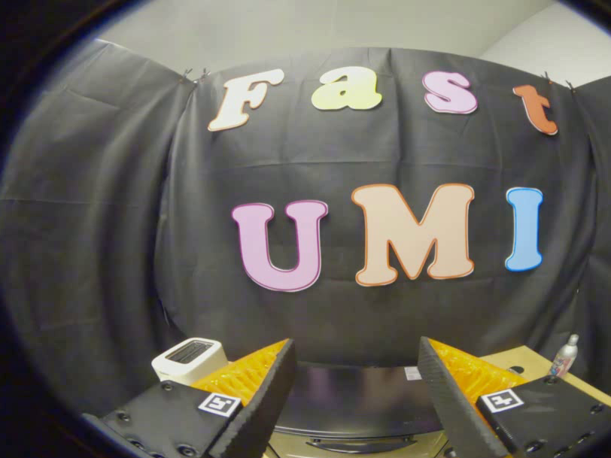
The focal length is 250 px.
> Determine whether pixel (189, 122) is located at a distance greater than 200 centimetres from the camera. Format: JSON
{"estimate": false}
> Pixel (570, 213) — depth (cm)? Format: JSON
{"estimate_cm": 50.5}
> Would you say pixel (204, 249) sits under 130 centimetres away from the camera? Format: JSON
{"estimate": true}
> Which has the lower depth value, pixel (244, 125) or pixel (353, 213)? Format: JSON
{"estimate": "pixel (353, 213)"}
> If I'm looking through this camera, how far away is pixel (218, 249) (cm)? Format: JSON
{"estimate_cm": 77.2}
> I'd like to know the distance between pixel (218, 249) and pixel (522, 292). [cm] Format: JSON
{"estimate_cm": 103.0}
